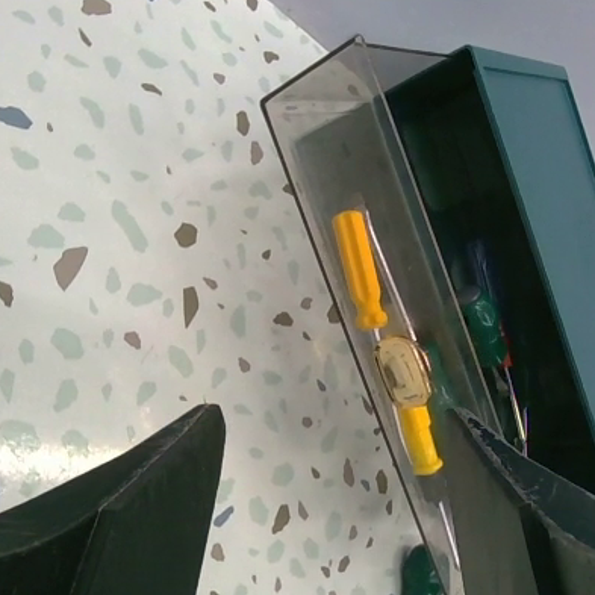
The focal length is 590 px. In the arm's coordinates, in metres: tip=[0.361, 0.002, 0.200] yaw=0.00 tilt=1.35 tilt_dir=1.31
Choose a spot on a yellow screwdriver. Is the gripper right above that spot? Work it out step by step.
Yellow screwdriver: at (401, 361)
Spot straight below the gripper: (19, 481)
Offset right in the image ~ 0.126 m
Offset up in the image ~ 0.063 m
Image right, in the arm's axes = (cos(yaw), sin(yaw)) = (cos(0.00), sin(0.00)) = (1.000, 0.000)
Image up, in the arm's axes = (-sin(yaw), cos(yaw)) = (0.000, 1.000)
Move = offset right * image right + offset up * image up = 0.126 * (1.000, 0.000) + 0.063 * (0.000, 1.000) = (0.126, 0.063) m
New position = tip + move = (0.361, 0.002) + (0.126, 0.063) = (0.487, 0.065) m
Length of the move = sqrt(0.126**2 + 0.063**2) = 0.141 m
Lined up (within 0.02 m)? 0.141 >= 0.02, so no
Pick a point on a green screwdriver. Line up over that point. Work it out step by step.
Green screwdriver: at (421, 589)
Spot straight below the gripper: (19, 481)
Offset right in the image ~ 0.290 m
Offset up in the image ~ -0.052 m
Image right, in the arm's axes = (cos(yaw), sin(yaw)) = (cos(0.00), sin(0.00)) = (1.000, 0.000)
Image up, in the arm's axes = (-sin(yaw), cos(yaw)) = (0.000, 1.000)
Move = offset right * image right + offset up * image up = 0.290 * (1.000, 0.000) + (-0.052) * (0.000, 1.000) = (0.290, -0.052) m
New position = tip + move = (0.361, 0.002) + (0.290, -0.052) = (0.651, -0.050) m
Length of the move = sqrt(0.290**2 + (-0.052)**2) = 0.295 m
Already lined up (within 0.02 m)? 0.295 >= 0.02, so no
